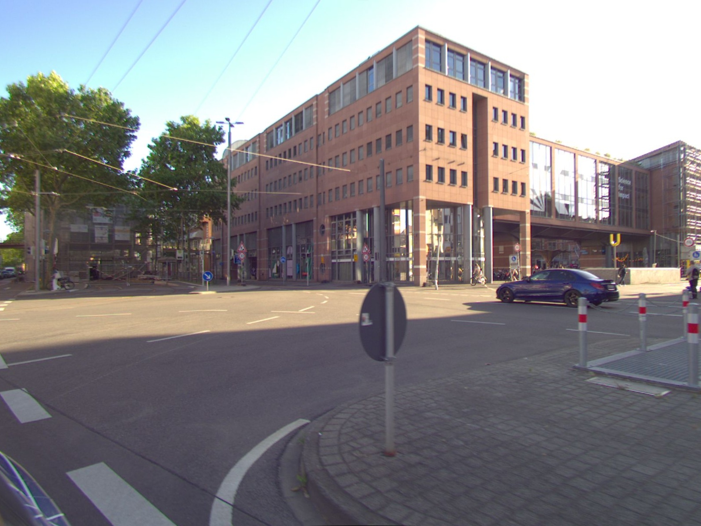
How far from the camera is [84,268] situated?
65525mm

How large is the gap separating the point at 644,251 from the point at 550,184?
23.0 metres

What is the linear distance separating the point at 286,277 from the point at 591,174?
44.6 metres

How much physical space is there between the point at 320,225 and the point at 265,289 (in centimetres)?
1669

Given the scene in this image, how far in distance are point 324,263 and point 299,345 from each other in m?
35.1

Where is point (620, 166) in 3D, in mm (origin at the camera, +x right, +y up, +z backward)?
(41174, 14284, -65234)

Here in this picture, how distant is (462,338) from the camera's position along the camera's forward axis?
12285 mm

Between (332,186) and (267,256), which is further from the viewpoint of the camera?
(267,256)

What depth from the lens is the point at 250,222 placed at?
210ft

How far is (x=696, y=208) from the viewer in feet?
221

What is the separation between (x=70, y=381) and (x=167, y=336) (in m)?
6.20

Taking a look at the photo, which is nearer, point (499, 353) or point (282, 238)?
point (499, 353)

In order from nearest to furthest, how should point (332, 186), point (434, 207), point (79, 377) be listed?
point (79, 377) < point (434, 207) < point (332, 186)

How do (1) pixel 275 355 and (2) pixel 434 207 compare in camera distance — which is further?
(2) pixel 434 207

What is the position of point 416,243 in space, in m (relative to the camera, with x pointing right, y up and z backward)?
(5.25, 1.45, -34.37)

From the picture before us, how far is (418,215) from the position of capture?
113 feet

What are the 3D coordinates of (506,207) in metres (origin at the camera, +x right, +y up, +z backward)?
(14.57, 5.02, -40.34)

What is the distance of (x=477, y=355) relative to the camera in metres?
9.84

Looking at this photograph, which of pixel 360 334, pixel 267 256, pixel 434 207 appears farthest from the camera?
pixel 267 256

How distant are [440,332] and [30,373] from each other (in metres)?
10.5

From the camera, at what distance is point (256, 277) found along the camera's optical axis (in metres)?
62.1

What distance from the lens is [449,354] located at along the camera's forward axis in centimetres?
998

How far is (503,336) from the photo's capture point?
12.3 m
